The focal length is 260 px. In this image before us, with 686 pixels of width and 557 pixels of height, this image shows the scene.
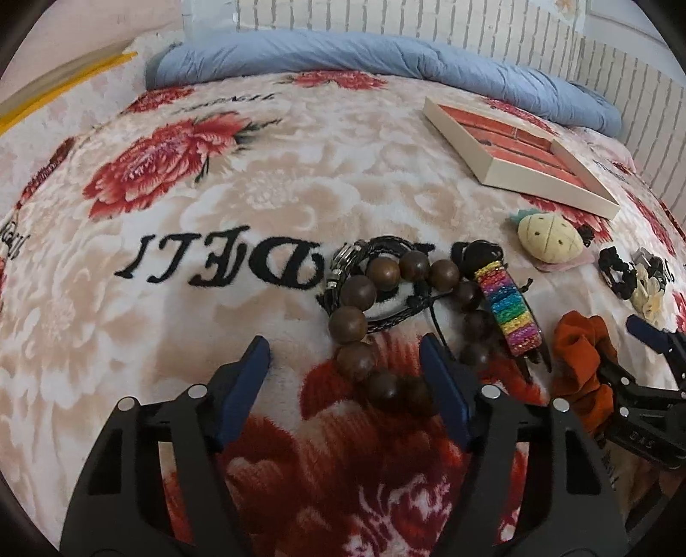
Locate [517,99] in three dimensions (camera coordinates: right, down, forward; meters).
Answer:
(0.630, -0.625, 0.641)

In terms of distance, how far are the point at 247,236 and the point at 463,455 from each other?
18.8 cm

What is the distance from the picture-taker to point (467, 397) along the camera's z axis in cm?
7.0

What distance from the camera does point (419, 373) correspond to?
12.5 cm

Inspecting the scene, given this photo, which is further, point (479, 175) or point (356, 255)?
point (479, 175)

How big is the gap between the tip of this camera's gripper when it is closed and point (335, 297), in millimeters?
26

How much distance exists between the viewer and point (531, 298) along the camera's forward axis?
0.521ft

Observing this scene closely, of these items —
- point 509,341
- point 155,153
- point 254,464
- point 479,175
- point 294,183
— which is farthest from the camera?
point 155,153

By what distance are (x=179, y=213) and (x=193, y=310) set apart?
0.106 m

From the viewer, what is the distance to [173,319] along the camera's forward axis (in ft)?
0.439

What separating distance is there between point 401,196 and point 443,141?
17.5 cm

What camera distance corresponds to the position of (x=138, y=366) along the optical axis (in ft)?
0.362

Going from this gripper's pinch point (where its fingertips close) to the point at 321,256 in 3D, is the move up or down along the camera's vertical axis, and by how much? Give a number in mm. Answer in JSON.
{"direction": "up", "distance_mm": 45}

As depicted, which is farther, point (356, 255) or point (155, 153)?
point (155, 153)

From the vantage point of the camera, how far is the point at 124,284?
0.145m

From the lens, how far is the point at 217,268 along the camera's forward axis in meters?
0.160

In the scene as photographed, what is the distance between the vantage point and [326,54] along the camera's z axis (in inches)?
23.32

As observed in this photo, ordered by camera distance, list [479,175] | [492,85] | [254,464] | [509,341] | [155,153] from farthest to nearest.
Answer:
[492,85]
[155,153]
[479,175]
[509,341]
[254,464]

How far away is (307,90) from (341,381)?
0.556 m

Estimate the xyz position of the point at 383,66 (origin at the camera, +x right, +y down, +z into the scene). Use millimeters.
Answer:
(127, -639, 632)

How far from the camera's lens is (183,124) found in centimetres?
33.9

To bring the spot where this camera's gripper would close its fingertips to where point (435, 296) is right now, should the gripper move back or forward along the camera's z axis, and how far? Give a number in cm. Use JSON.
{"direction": "forward", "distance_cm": 2.6}

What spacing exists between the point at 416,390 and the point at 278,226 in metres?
0.142

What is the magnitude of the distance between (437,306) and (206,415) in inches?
5.27

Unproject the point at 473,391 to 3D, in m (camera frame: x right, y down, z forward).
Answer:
(0.043, 0.039, 0.073)

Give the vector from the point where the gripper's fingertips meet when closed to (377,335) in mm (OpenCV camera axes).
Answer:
(19, -1, 9)
